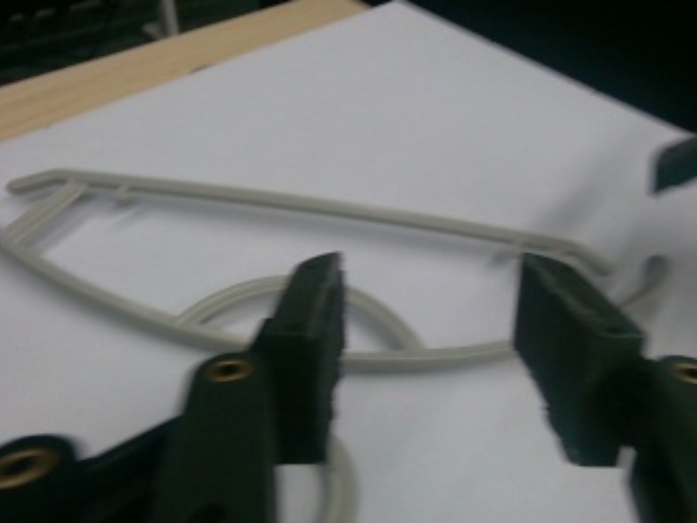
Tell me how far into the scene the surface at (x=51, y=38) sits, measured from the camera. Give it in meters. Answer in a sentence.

Seen from the camera, the surface at (x=51, y=38) lies at a depth of 1.752 m.

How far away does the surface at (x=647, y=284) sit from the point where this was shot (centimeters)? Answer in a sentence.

The camera is separated from the surface at (x=647, y=284) by 27.4 cm.

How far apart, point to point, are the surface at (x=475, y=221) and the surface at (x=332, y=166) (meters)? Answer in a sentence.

The estimated distance from the surface at (x=332, y=166) to the surface at (x=475, y=221) is 0.107 m.

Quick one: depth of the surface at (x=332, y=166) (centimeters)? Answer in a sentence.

The z-distance from the camera to the surface at (x=332, y=166) is 33.6 cm.

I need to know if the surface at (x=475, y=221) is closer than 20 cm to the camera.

No

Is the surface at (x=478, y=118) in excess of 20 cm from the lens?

Yes

